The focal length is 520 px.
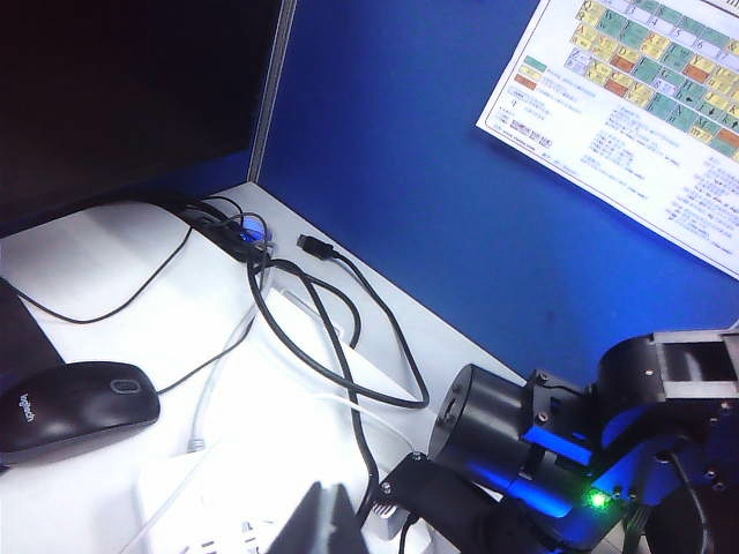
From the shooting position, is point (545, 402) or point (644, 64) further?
point (644, 64)

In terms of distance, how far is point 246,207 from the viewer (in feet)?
2.348

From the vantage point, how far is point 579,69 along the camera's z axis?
1.487 ft

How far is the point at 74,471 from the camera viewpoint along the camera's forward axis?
13.93 inches

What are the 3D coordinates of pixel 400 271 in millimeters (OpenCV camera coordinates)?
(27, -9, 683)

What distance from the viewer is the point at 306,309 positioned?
537 millimetres

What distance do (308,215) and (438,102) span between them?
0.264 metres

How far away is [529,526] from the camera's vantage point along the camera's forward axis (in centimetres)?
30.9

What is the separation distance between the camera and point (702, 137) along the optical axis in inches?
16.85

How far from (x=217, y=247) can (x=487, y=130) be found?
304 millimetres

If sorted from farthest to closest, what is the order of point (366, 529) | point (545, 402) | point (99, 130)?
point (366, 529), point (99, 130), point (545, 402)

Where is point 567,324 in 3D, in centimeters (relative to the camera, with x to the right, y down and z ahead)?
(20.7, 5.1, 57.8)

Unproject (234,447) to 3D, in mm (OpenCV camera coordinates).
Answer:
(-104, 122, 380)

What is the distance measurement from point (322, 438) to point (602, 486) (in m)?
0.231

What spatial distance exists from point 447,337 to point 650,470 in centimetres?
41.5

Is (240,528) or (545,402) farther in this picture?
(240,528)

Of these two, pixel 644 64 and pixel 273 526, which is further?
pixel 644 64

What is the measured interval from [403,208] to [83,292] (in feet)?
1.141

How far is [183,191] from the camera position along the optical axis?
647 millimetres

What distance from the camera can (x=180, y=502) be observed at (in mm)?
337

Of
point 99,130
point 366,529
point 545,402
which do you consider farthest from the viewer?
point 366,529

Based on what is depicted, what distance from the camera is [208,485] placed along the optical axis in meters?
0.351

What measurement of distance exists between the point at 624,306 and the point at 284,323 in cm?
34.1
